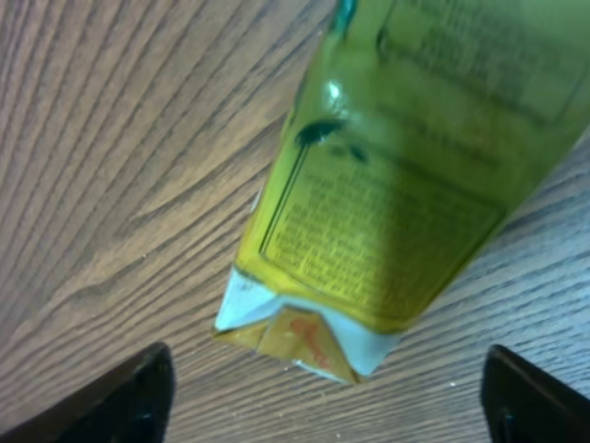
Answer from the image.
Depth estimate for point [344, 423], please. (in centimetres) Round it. 17 centimetres
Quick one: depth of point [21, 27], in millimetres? 154 millimetres
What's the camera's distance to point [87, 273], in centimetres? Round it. 19 centimetres
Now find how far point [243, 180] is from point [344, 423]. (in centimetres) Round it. 11 centimetres
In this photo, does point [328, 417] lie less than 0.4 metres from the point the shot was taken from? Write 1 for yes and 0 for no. 1
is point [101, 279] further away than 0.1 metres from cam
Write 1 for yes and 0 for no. 1
